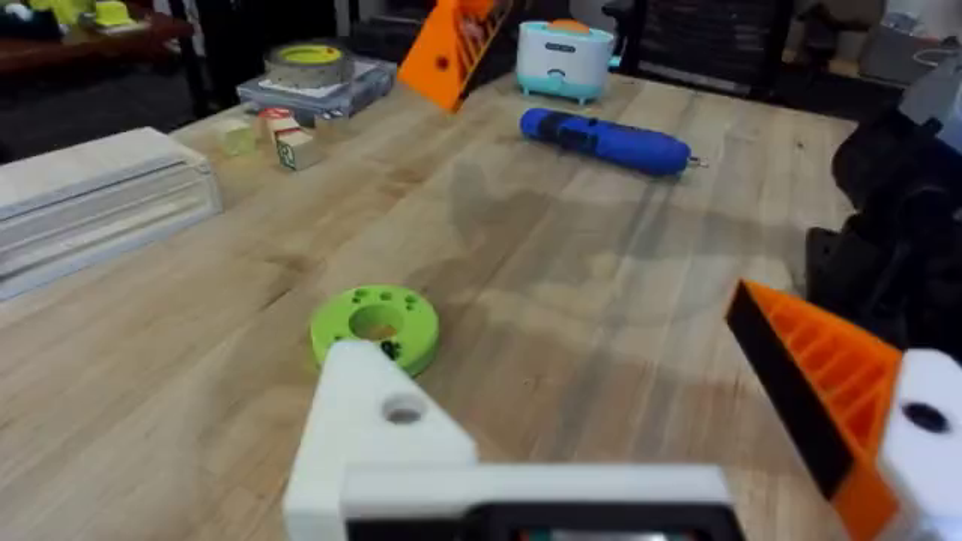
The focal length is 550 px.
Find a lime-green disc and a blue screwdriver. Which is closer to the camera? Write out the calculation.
Lime-green disc: pixel (382, 314), depth ≈ 40.1 cm
Blue screwdriver: pixel (639, 149), depth ≈ 61.9 cm
Depths: 40.1 < 61.9
Closer: lime-green disc
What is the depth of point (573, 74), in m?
0.780
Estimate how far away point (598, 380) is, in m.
0.380
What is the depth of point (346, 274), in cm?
45.5
